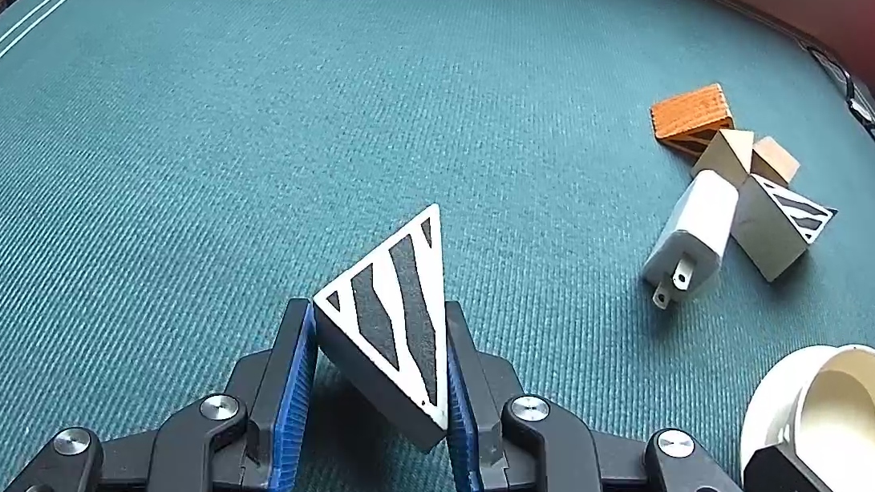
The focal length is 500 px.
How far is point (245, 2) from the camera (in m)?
0.26
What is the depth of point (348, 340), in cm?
9.7
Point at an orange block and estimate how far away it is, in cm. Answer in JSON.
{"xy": [683, 122], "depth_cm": 20.3}
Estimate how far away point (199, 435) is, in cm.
6.9
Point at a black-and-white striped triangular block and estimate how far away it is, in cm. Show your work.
Pixel: (380, 316)
Endpoints: (317, 333), (444, 326)
Size in the image = √((444 - 317)² + (333 - 326)²) = 127 px
True size ≈ 2.7 cm
Depth = focal length · true size / size in the image = 500 · 2.7 / 127 = 10.6 cm
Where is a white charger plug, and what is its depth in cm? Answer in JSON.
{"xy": [688, 252], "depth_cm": 13.7}
